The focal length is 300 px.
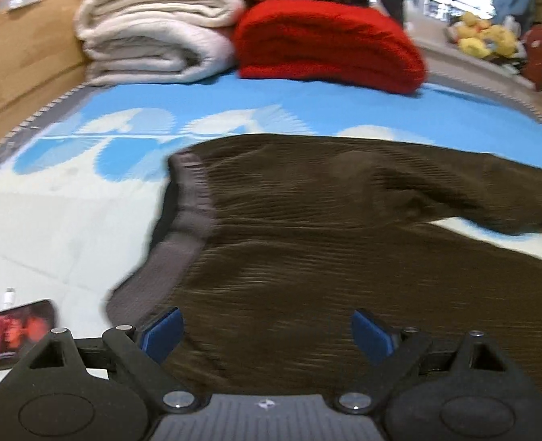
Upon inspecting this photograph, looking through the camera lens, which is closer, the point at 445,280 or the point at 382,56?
the point at 445,280

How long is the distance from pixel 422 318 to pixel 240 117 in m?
0.505

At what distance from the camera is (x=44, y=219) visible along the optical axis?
1.207ft

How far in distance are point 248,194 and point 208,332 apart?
20.0 cm

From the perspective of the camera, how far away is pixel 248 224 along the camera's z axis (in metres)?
0.329

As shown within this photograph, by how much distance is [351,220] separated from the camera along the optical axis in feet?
1.143

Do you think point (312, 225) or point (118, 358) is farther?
point (312, 225)

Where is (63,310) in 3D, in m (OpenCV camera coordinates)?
(-0.227, 0.094, 0.259)

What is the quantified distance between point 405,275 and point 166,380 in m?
0.279

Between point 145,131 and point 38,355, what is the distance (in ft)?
1.885

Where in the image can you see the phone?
(7,339)

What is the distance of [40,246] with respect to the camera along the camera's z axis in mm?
327

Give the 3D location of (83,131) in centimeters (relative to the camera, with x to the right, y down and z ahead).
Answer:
(-44.6, -21.9, 59.2)

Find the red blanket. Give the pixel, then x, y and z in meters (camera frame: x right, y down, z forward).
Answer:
[329,47], at (0.162, -0.481, 0.719)

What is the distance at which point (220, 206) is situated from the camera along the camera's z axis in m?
0.357

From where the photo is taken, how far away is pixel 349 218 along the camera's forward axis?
13.85 inches

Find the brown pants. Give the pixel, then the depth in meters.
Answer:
[317,252], 0.306 meters

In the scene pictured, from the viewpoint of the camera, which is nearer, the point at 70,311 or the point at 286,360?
the point at 286,360

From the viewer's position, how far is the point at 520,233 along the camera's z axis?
350 mm

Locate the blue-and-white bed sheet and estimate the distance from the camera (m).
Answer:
(237, 103), 0.661 m

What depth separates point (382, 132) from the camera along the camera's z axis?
57.0 cm
